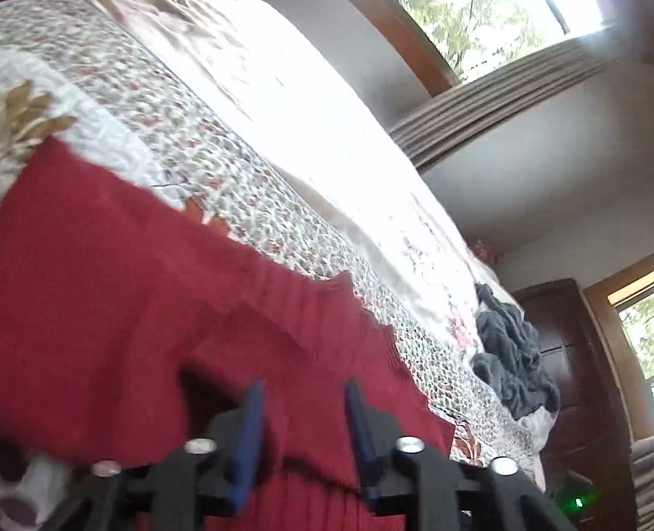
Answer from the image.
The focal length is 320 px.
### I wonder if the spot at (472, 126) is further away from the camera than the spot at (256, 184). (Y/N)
Y.

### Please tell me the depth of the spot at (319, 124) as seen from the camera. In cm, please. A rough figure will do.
68

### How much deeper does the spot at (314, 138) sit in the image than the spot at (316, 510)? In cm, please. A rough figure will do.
43

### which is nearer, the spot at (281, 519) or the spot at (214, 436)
spot at (214, 436)

